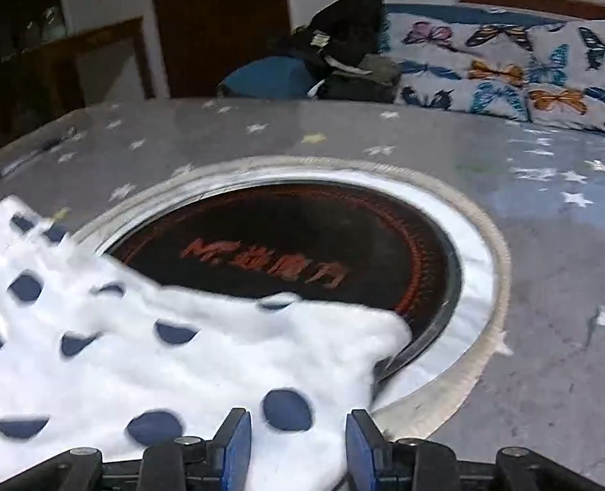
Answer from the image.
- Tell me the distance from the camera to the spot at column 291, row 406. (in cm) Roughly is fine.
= 15
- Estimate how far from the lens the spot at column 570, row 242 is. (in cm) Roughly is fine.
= 28
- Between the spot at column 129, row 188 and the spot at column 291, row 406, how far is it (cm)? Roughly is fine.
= 33
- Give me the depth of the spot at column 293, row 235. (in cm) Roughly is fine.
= 32
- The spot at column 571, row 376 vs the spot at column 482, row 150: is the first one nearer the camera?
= Yes
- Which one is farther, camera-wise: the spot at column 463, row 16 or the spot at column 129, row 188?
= spot at column 463, row 16
